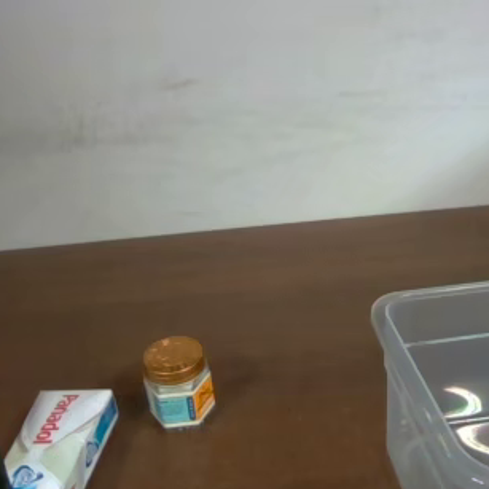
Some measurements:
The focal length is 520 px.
(1) Guess how far the jar @ column 176, row 368 is from the lens. (Unit: m) Leave out the unit.
Solution: 0.322
(2) Please check if the jar @ column 176, row 368's width goes beyond 0.02 metres.
Solution: Yes
(3) how long is the thing, the jar @ column 176, row 368
(Unit: m) Leave out the unit.
Solution: 0.060
